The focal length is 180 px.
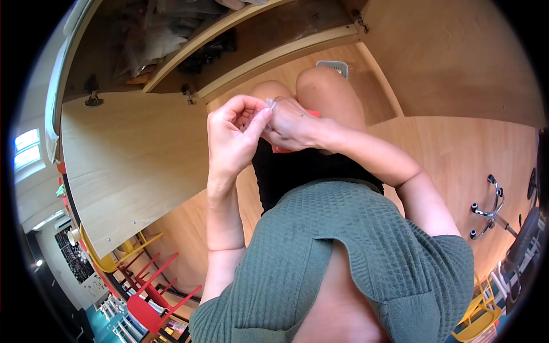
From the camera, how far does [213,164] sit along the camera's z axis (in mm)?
217

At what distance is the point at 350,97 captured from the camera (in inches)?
13.43

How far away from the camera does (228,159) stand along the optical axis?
209 millimetres

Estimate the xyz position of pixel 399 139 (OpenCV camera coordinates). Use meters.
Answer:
(0.513, -0.135, 0.646)

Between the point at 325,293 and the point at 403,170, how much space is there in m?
0.23

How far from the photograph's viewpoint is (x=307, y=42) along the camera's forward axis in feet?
1.93

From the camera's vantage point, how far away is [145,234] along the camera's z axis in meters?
1.16

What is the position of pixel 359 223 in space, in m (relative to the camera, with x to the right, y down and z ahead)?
(0.101, 0.070, 0.211)

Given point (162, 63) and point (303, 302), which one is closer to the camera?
point (303, 302)

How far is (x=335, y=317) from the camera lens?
4.59 inches

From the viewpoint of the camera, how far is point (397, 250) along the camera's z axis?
0.16 m

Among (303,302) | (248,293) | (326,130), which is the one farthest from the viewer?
(326,130)

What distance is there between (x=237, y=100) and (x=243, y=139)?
0.05 meters

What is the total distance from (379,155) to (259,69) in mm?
643

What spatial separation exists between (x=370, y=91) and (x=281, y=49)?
0.42 metres

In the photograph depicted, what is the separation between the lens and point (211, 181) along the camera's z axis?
8.97 inches

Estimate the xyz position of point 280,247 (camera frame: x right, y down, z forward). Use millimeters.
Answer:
(-5, 102, 217)

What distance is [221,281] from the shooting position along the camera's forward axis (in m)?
0.24

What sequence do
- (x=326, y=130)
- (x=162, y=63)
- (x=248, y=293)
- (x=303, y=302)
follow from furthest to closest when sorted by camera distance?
1. (x=162, y=63)
2. (x=326, y=130)
3. (x=248, y=293)
4. (x=303, y=302)

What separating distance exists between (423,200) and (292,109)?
9.87 inches

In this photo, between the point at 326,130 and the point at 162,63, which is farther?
the point at 162,63

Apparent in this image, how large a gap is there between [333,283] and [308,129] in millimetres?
210
